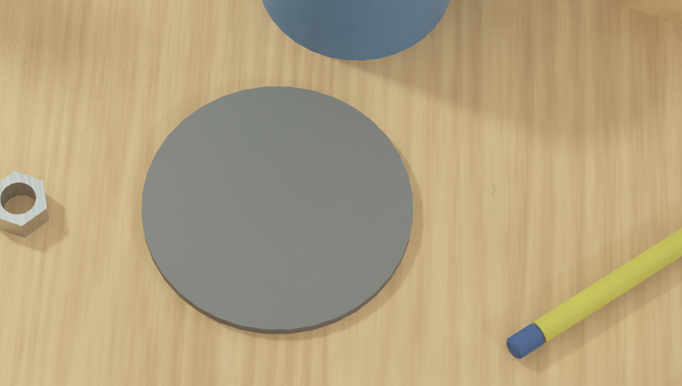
Estimate depth: the point at (20, 231). In mm, please.
=> Along the camera's viewing axis, the point at (20, 231) is 861 mm out.
Estimate depth: the point at (260, 129). In mm, please.
=> Along the camera's viewing axis, the point at (260, 129) is 883 mm out.
Estimate depth: the coaster at (277, 210). In mm, please.
=> Along the camera's viewing axis, the coaster at (277, 210) is 869 mm out.
Estimate depth: the nut at (29, 218). In mm, please.
=> Along the camera's viewing axis, the nut at (29, 218) is 858 mm out.
Estimate depth: the point at (237, 197). In mm, please.
=> Along the camera's viewing axis, the point at (237, 197) is 871 mm out.
Estimate depth: the point at (364, 150). In mm, please.
=> Along the camera's viewing axis, the point at (364, 150) is 880 mm out.
I'd like to know the distance between the coaster at (277, 210) and the nut at (29, 218). In mm, please.
=> The nut at (29, 218) lies at a distance from the coaster at (277, 210) of about 89 mm.
What is the distance between the camera and the point at (396, 52)? In mm, please.
=> The distance between the lens and the point at (396, 52) is 903 mm.
